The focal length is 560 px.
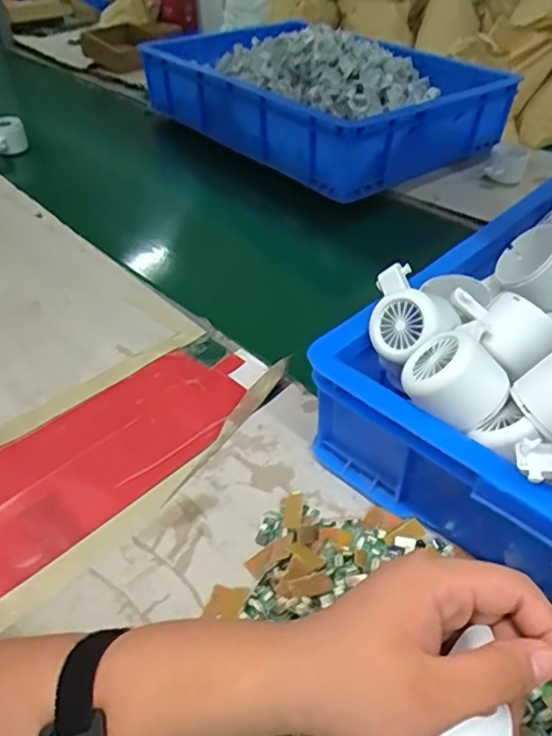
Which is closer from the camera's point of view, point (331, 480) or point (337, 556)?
point (337, 556)

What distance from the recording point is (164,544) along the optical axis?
1.452ft

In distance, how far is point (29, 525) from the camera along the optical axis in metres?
0.460

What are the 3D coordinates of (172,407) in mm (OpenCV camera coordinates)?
(-99, 37, 541)

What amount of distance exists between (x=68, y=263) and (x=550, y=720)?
68.7 cm

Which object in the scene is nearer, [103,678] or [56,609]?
[103,678]

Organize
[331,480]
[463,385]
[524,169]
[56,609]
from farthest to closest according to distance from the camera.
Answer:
[524,169] > [331,480] > [56,609] > [463,385]

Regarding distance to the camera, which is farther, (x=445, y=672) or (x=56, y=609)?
(x=56, y=609)

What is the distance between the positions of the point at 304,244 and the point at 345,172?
12.9 cm

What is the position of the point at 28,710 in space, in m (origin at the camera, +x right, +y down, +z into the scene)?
(-0.123, 0.171, 0.282)

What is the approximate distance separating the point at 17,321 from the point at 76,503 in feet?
0.920

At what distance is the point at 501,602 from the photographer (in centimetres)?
26.3

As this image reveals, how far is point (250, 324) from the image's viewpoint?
3.139 ft

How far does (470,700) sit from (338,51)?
0.948 metres

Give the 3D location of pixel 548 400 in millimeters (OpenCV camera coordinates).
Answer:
(168, 20, 348)

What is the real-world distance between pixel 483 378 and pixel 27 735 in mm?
319

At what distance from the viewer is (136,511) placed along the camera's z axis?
0.467 meters

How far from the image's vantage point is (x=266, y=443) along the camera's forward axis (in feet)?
1.683

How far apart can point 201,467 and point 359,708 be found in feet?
0.917

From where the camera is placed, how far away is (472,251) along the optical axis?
53.2 centimetres

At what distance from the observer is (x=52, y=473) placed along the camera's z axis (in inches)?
19.48

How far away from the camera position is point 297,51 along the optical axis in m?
0.912

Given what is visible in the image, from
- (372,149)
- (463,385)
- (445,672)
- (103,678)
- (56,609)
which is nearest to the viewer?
(445,672)
